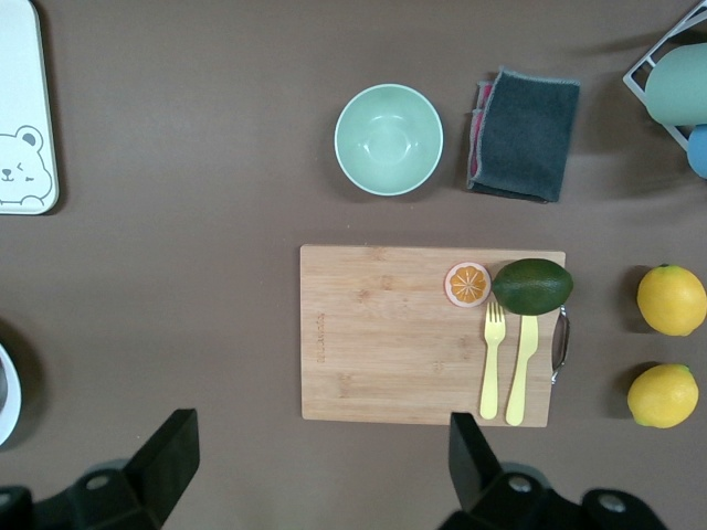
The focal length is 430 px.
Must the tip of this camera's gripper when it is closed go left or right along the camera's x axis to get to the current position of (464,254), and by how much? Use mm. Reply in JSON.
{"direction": "right", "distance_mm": 146}

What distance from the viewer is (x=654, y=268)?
1.697 feet

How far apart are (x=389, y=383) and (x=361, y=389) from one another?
3.8cm

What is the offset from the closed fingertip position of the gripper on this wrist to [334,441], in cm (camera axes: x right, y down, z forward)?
(-2.0, 18.6, 43.8)

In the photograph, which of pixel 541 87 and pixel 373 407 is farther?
pixel 373 407

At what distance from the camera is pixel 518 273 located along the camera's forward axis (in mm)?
487

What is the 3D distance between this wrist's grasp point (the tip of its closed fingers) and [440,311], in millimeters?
404

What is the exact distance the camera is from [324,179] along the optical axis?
1.772 ft

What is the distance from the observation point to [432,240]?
0.547 meters

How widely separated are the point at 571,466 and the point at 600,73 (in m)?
0.516

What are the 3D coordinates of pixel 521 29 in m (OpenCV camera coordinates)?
(0.195, -0.280, 0.498)

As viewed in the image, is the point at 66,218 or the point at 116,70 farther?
the point at 66,218

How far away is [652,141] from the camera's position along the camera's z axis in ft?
1.681

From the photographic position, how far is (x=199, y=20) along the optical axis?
514 mm

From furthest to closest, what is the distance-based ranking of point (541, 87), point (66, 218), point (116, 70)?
1. point (66, 218)
2. point (116, 70)
3. point (541, 87)

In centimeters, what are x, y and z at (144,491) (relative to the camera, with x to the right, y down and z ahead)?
(-5.7, 6.0, 11.3)

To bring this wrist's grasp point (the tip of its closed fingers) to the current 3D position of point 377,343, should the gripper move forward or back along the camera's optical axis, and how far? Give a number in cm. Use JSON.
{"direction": "forward", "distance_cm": 39.9}

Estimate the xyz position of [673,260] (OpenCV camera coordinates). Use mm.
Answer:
(401, -9, 535)

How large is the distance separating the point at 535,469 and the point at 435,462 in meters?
0.138

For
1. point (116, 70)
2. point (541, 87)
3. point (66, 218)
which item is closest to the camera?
point (541, 87)

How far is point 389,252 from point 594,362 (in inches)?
12.28

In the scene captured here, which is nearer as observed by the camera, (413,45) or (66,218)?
(413,45)

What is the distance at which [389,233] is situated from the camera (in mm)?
548

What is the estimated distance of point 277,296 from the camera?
0.569 m

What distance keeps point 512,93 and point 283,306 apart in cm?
38.6

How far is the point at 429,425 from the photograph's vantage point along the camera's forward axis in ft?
1.935

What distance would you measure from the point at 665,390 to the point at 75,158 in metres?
0.795
